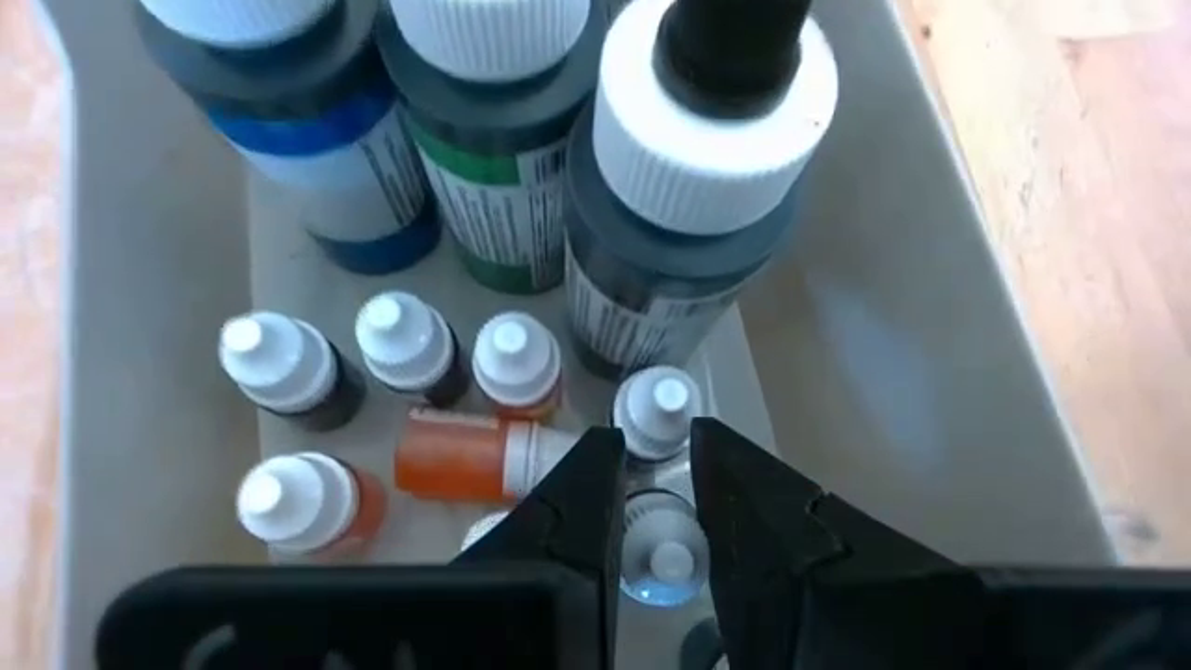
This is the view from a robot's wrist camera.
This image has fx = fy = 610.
Viewing this photo the right way up, on which side of the small bottle located at (283, 363) does the white cap located at (700, 174) appear: left or right?
right

Does moving the small bottle located at (283, 363) to the image centre require decreasing its x-coordinate?
no

If the small bottle located at (283, 363) and the white cap located at (700, 174) were lined up directly in front of the lens without changing how far each is from it, which would be at least partly hidden, the white cap located at (700, 174) or the small bottle located at (283, 363)?
the small bottle

Scanning this photo from bottom to top, which do you reach first, the small bottle located at (283, 363) or the white cap located at (700, 174)?
the small bottle

Stretching a string straight from the camera to each, which of the white cap located at (700, 174) or the small bottle located at (283, 363) needs more string?
the small bottle

